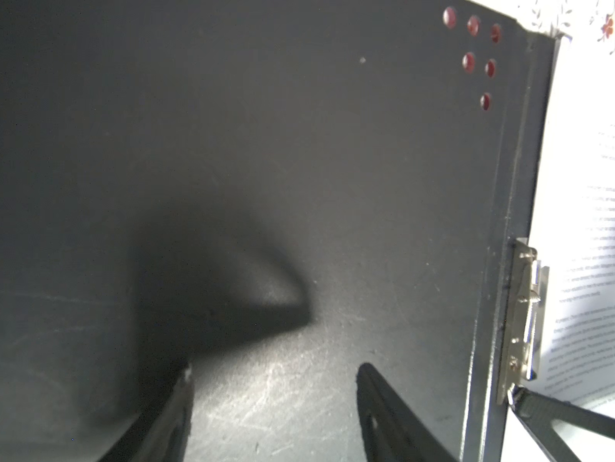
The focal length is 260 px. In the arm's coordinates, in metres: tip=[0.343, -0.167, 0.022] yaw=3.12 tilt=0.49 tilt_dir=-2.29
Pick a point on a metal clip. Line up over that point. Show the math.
Metal clip: at (529, 280)
Where the gripper would land: (264, 366)
Error right in the image ~ 0.170 m
Error up in the image ~ 0.017 m
Image right, in the arm's axes = (cos(yaw), sin(yaw)) = (cos(3.12), sin(3.12)) = (-1.000, 0.022)
Image up, in the arm's axes = (-sin(yaw), cos(yaw)) = (-0.022, -1.000)
Move = error right * image right + error up * image up = 0.170 * (-1.000, 0.022) + 0.017 * (-0.022, -1.000) = (-0.170, -0.013) m
Target = tip + move = (0.343, -0.167) + (-0.170, -0.013) = (0.173, -0.180) m
Distance to move = sqrt((-0.170)**2 + (-0.013)**2) = 0.170 m
Lined up before the move (within 0.02 m)? 0.170 >= 0.02, so no
